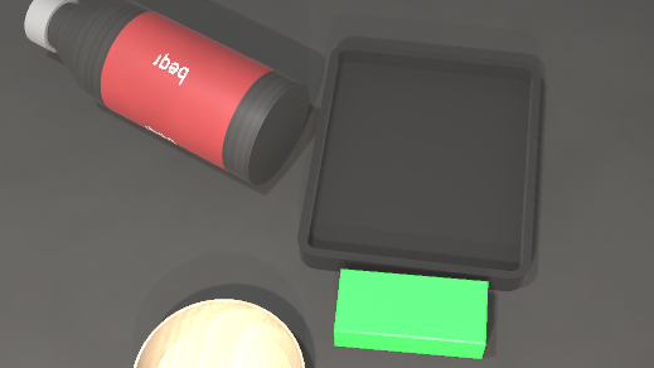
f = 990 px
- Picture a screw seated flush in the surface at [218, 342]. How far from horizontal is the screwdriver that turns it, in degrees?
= 90
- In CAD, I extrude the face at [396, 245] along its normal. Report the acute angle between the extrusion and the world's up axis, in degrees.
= 0
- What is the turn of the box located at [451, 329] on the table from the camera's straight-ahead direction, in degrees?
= 81
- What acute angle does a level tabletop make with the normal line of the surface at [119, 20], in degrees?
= 85
